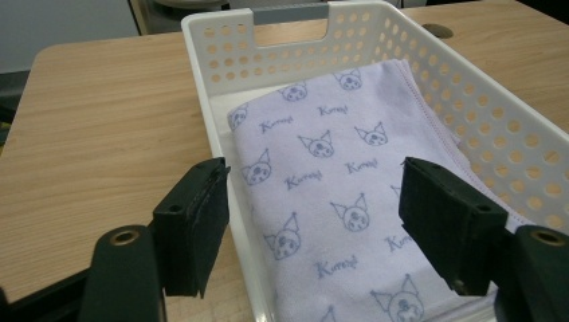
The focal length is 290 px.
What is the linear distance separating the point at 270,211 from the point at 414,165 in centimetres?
11.8

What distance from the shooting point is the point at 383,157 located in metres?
0.231

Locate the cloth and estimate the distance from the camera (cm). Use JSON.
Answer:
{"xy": [336, 153], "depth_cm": 22.5}

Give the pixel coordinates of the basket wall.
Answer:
(222,134)

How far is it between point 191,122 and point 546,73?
1.515 ft

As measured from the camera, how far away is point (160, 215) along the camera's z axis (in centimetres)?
6.7

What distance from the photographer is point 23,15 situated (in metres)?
0.978

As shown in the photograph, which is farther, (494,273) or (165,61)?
(165,61)

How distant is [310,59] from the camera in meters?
0.321

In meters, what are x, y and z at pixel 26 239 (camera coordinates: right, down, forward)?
(-0.181, 0.055, 0.203)

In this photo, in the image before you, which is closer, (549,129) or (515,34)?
(549,129)

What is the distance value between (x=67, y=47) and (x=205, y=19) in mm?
230

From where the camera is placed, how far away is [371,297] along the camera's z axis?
0.167m

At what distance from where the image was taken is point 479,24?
475 millimetres

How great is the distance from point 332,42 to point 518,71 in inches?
10.64

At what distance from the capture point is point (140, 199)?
228 millimetres

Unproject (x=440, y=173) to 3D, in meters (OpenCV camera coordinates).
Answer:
(0.047, 0.004, 0.088)

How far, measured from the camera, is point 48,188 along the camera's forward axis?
231mm

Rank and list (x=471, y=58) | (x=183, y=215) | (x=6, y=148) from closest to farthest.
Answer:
(x=183, y=215) < (x=6, y=148) < (x=471, y=58)
